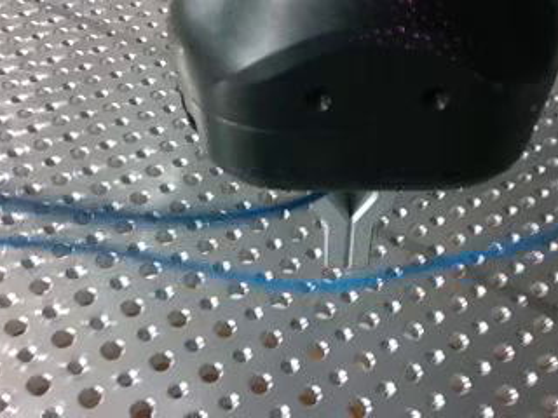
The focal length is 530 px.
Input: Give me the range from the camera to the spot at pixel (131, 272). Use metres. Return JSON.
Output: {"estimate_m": 0.24}
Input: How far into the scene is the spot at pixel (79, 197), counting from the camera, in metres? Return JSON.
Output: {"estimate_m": 0.26}
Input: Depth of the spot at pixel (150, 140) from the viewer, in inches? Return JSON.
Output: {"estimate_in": 12}
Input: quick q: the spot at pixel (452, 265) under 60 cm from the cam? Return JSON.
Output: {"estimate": true}
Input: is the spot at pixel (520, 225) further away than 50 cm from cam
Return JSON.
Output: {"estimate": false}
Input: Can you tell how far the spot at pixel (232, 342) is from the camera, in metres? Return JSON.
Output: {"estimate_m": 0.22}
